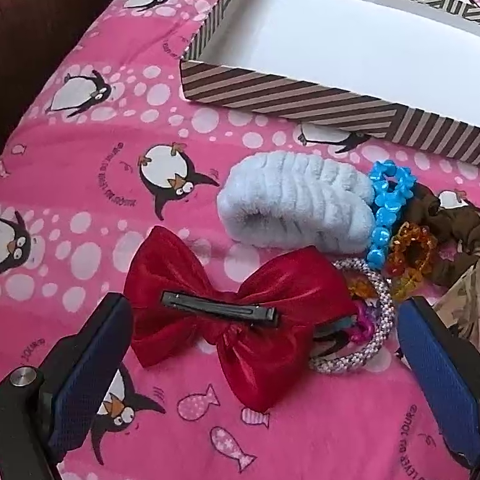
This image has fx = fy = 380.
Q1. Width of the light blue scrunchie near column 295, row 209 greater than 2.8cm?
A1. Yes

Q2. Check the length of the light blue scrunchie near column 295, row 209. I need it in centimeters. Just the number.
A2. 7.9

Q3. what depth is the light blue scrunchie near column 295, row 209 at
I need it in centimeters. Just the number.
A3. 17.8

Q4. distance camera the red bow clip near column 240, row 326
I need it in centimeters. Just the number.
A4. 16.3

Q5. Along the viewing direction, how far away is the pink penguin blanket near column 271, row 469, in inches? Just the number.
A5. 5.7

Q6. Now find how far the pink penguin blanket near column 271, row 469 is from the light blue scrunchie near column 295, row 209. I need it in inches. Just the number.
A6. 4.9

